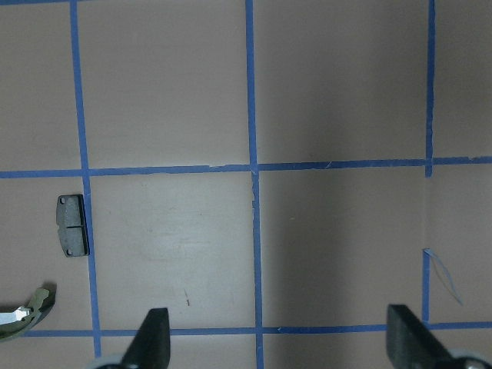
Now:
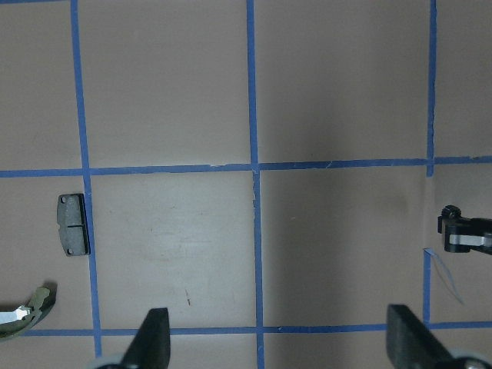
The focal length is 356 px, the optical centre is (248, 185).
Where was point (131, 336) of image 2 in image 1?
[131, 336]
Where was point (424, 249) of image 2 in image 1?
[423, 250]
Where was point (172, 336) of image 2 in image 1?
[172, 336]
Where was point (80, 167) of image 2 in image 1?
[79, 168]
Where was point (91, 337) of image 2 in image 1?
[91, 338]
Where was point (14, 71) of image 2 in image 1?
[13, 72]
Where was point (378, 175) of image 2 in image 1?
[377, 176]
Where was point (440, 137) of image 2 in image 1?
[439, 138]
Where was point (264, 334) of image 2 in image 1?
[264, 335]
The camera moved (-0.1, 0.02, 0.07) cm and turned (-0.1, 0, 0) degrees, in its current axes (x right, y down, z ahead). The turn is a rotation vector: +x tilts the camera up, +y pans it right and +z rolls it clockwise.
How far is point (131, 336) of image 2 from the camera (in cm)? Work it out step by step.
Same point in image 1: (131, 336)
Lens distortion: small
Without the rotation = (131, 336) rotated by (0.1, 0, 0) degrees = (131, 335)
Parallax in y = 335 - 336 = -1 px, too small to triangulate
Depth: about 52.7 cm
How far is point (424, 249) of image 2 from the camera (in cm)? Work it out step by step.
Same point in image 1: (423, 250)
Lens distortion: small
Without the rotation = (423, 250) rotated by (0.1, 0, 0) degrees = (423, 249)
Parallax in x = 423 - 424 = -1 px, too small to triangulate
Depth: about 50.5 cm
